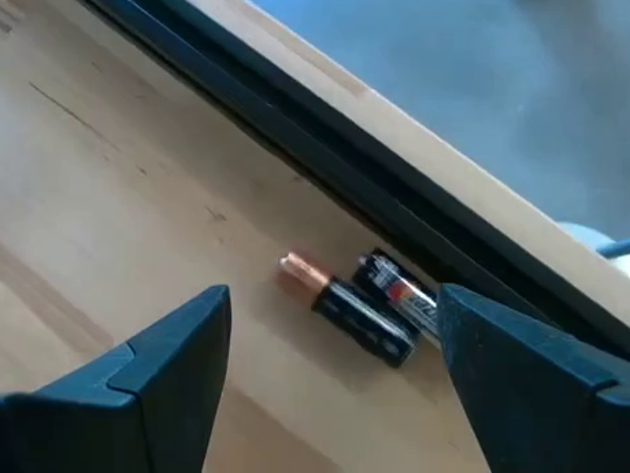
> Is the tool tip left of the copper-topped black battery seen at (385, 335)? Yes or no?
Yes.
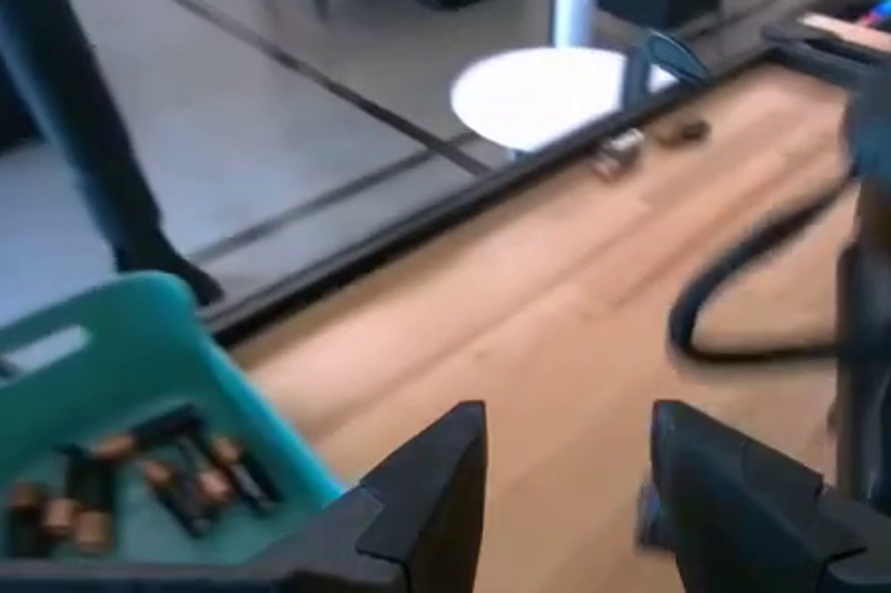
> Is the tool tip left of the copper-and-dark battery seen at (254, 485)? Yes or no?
No.
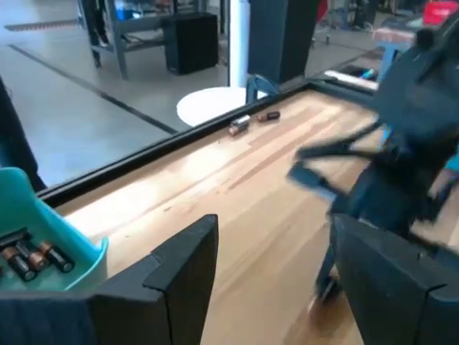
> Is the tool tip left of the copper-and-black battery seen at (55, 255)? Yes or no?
No.
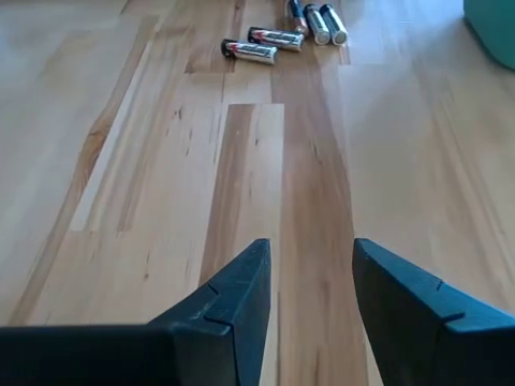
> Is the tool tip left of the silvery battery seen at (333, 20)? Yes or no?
Yes.
